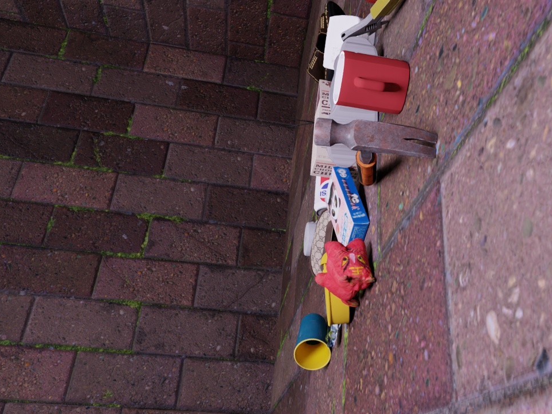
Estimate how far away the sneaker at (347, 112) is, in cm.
96.8
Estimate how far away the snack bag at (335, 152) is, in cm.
106.4
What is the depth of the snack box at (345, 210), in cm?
97.4
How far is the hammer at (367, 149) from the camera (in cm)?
73.4
